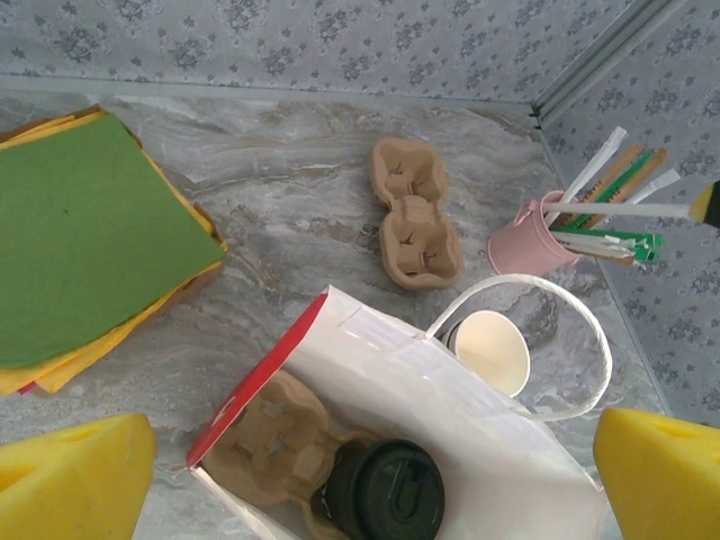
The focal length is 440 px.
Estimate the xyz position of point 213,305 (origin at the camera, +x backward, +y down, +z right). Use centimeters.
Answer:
(-47.3, 3.7, -16.4)

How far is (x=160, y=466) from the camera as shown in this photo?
1.315 ft

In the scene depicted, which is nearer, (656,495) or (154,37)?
(656,495)

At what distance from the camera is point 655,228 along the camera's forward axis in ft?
2.357

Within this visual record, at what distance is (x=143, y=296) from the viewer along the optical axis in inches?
15.35

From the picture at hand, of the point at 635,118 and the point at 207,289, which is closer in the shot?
the point at 207,289

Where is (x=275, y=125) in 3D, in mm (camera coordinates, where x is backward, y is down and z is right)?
(-594, -196, -122)

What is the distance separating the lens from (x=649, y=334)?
74.2cm

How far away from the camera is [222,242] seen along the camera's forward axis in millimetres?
442

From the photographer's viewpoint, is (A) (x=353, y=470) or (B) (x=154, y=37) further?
(B) (x=154, y=37)

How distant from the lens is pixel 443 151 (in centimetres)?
69.9

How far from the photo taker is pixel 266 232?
530 millimetres

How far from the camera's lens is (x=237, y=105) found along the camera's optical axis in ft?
1.911

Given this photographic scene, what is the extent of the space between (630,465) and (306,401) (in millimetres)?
358

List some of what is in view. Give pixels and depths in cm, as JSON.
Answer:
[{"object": "brown pulp cup carrier", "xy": [276, 439], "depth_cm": 42.9}, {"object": "black-lidded cup", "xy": [394, 489], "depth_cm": 34.5}]

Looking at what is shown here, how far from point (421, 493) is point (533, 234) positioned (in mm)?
356

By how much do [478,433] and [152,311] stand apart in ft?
0.949

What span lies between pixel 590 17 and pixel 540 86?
15.1 cm
